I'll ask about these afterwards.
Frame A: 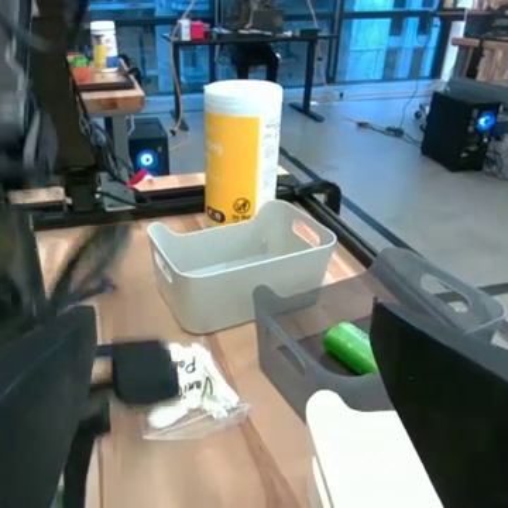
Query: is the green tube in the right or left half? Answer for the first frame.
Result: right
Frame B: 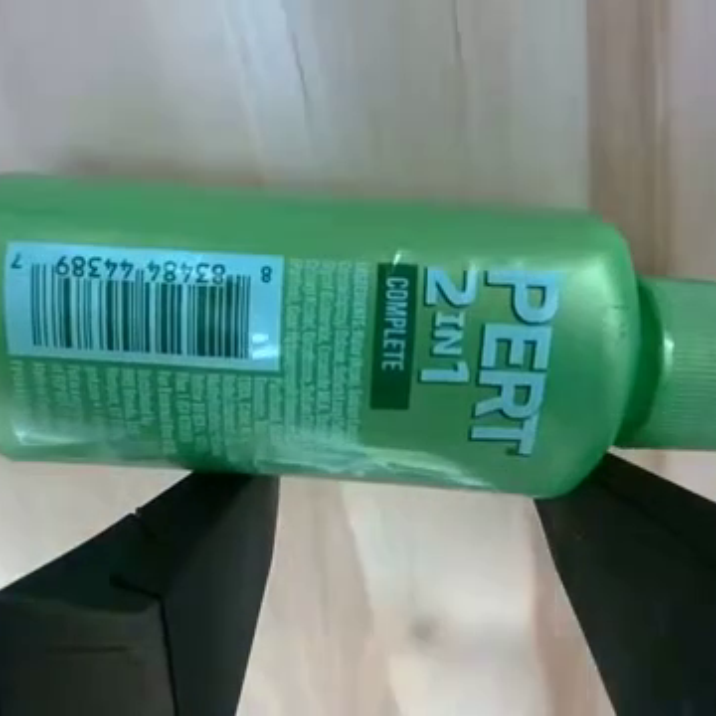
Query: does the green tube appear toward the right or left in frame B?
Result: left
